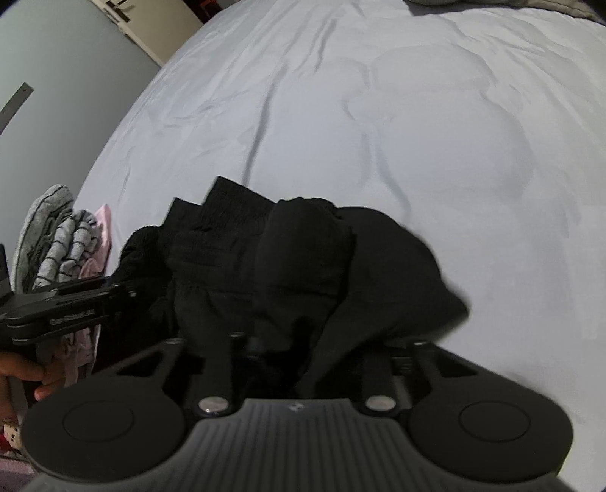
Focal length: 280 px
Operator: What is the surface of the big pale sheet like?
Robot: Wrinkled and creased
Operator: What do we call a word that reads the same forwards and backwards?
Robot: A word that reads the same both ways is called a palindrome.
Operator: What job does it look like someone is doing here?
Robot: Handling or folding laundry
Operator: In this picture, how far from the camera is the spot at (64, 249), in cm?
Robot: The estimated depth of the spot at (64, 249) from the camera is 26.4 cm.
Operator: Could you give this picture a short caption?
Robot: Gripper reaching for dark clothing
